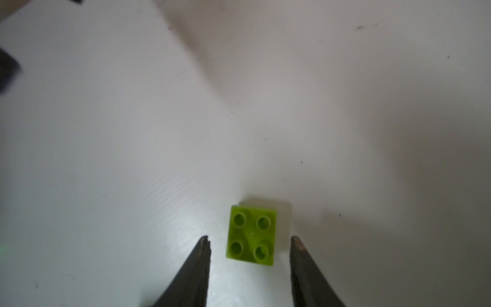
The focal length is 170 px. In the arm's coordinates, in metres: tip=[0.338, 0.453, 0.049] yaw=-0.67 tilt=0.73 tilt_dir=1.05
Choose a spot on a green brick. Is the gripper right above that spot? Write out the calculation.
Green brick: pixel (253, 221)
Going straight down, the gripper lands at: (254, 240)
Error right in the image ~ 0.000 m
Error up in the image ~ 0.011 m
Image right, in the arm's axes = (cos(yaw), sin(yaw)) = (cos(-0.67), sin(-0.67)) = (0.784, -0.621)
Image up, in the arm's axes = (-sin(yaw), cos(yaw)) = (0.621, 0.784)
Move = error right * image right + error up * image up = 0.000 * (0.784, -0.621) + 0.011 * (0.621, 0.784) = (0.007, 0.009) m
New position = tip + move = (0.338, 0.453) + (0.007, 0.009) = (0.345, 0.462) m
Distance to move = sqrt(0.007**2 + 0.009**2) = 0.011 m
Lined up (within 0.02 m)? 0.011 < 0.02, so yes
